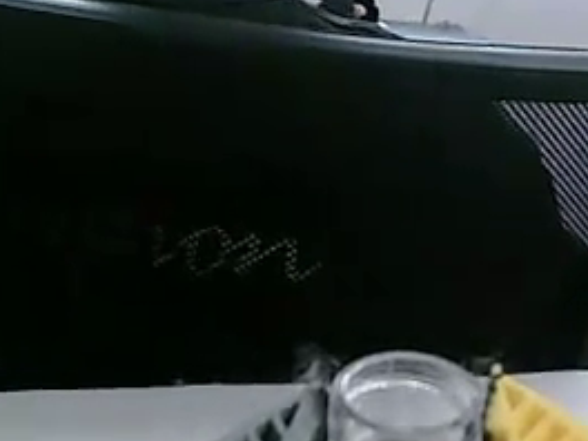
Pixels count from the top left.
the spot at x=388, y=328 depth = 67.2 cm
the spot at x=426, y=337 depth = 68.4 cm
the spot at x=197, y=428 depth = 46.1 cm
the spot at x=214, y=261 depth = 63.2 cm
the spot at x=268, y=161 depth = 58.5 cm
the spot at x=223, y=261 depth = 63.1 cm
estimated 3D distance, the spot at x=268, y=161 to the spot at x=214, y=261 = 8.3 cm
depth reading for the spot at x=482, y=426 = 12.8 cm
